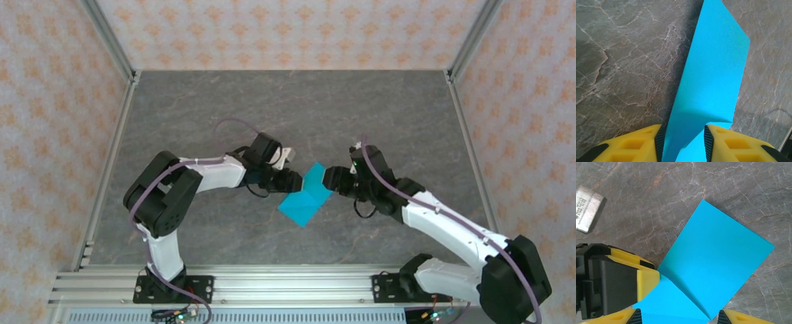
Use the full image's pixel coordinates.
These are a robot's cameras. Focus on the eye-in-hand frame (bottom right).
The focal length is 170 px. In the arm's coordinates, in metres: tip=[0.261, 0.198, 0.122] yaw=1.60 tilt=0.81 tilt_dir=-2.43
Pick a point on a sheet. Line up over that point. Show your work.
Sheet: pixel (713, 257)
Where the gripper would land: (736, 297)
Offset right in the image ≈ -0.024 m
Offset up in the image ≈ 0.043 m
Image right, in the arm's axes = (cos(yaw), sin(yaw)) = (cos(1.60), sin(1.60)) = (-0.029, 1.000)
Image up, in the arm's axes = (-sin(yaw), cos(yaw)) = (-1.000, -0.029)
Move = offset right × image right + offset up × image up = -0.024 × (-0.029, 1.000) + 0.043 × (-1.000, -0.029) = (-0.042, -0.025) m
New position = tip + move = (0.261, 0.198) + (-0.042, -0.025) = (0.219, 0.173) m
Distance to move = √((-0.042)² + (-0.025)²) = 0.049 m
Already lined up (within 0.02 m)? 0.049 ≥ 0.02, so no
